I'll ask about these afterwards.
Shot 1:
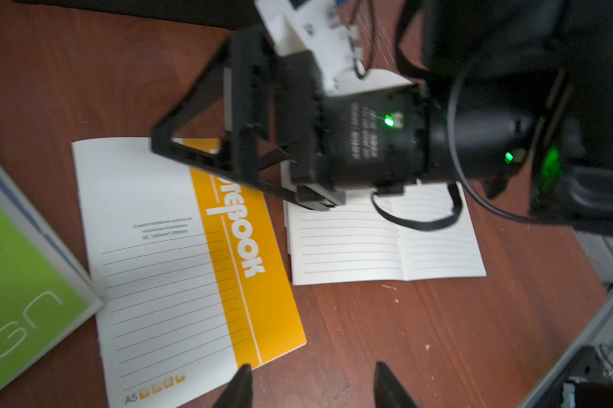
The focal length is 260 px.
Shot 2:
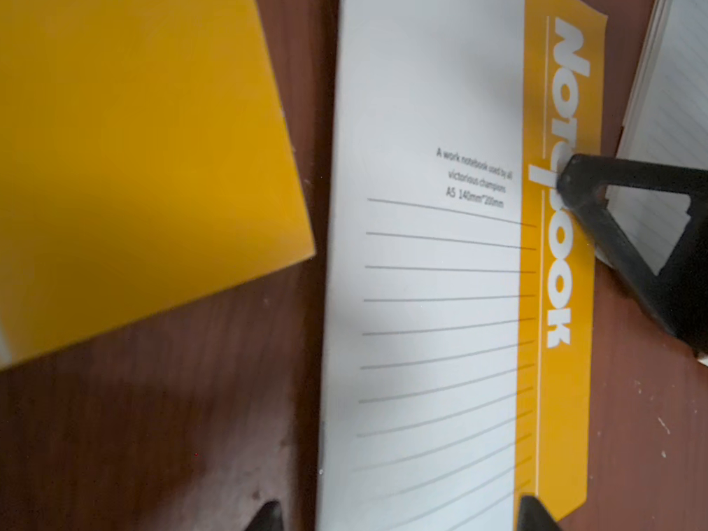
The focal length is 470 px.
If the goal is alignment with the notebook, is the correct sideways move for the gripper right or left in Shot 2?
right

